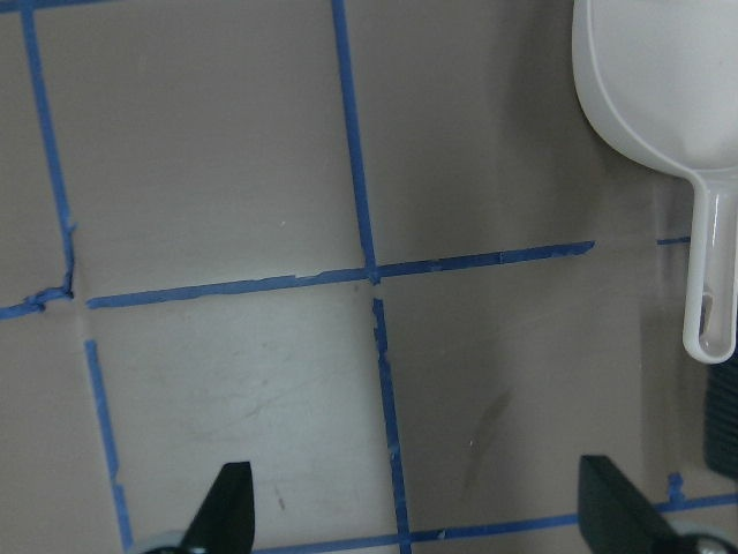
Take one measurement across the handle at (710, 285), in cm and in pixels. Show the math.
Real size ≈ 12.9 cm
Edges: (708, 363), (714, 179)
Size in pixels = √((714 − 708)² + (363 − 179)²) = 184 px
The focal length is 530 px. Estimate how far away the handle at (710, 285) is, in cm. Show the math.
Distance from the camera = focal length × real size / size in pixels = 530 × 12.9 / 184 = 37.2 cm
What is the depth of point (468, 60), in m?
0.424
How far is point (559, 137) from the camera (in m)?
0.432
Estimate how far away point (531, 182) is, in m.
0.435
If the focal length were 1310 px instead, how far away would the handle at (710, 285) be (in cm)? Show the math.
Distance from the camera = focal length × real size / size in pixels = 1310 × 12.9 / 184 = 91.8 cm
